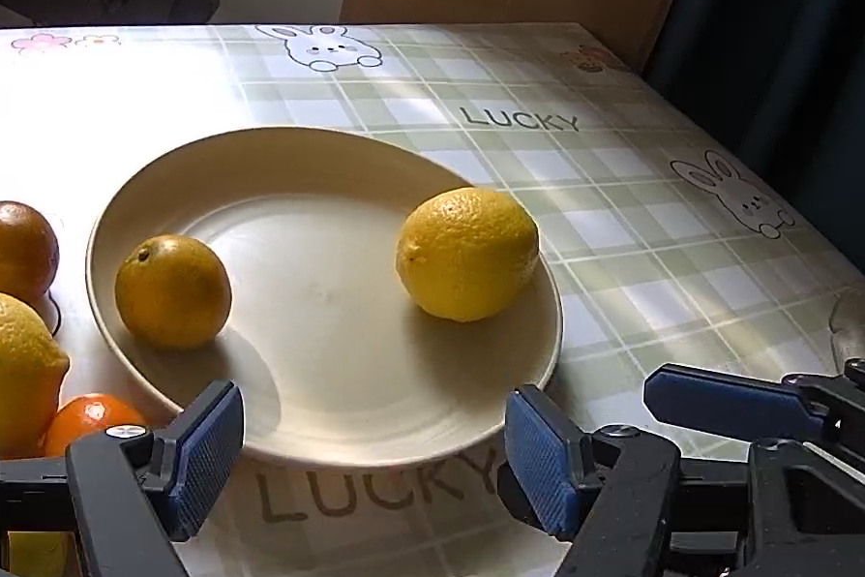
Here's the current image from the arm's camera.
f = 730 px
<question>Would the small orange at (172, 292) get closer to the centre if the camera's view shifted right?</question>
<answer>no</answer>
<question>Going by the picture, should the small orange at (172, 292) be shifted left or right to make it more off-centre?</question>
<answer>left</answer>
